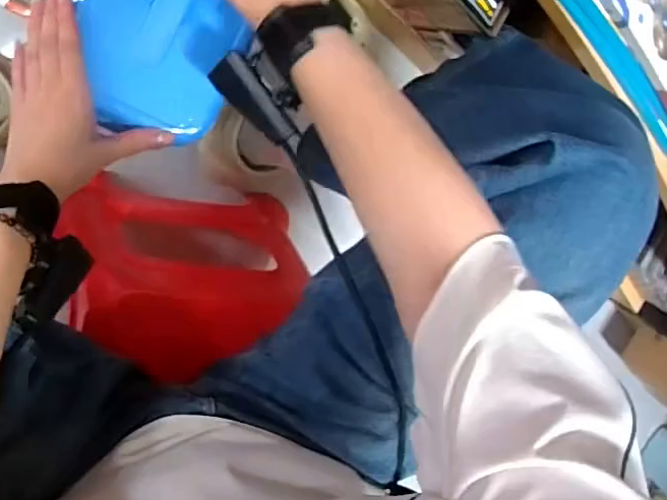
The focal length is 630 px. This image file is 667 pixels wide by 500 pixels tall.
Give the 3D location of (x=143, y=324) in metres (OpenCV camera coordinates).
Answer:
(-0.156, 0.063, 0.500)

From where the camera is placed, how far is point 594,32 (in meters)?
0.477

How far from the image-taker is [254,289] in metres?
0.580

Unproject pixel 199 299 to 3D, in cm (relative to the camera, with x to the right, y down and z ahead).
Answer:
(-11.4, 4.2, 52.7)

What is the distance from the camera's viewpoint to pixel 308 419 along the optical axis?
45.1 cm

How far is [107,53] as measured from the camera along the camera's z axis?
1.348 ft

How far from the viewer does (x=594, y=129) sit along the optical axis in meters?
0.387

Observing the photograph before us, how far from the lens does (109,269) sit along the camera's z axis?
0.527 metres

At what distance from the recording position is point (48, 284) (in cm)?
37.3

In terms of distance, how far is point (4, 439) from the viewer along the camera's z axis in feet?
1.109

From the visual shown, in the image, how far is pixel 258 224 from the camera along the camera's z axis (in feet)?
2.325

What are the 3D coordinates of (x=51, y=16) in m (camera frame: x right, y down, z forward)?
(-0.190, -0.166, 0.383)
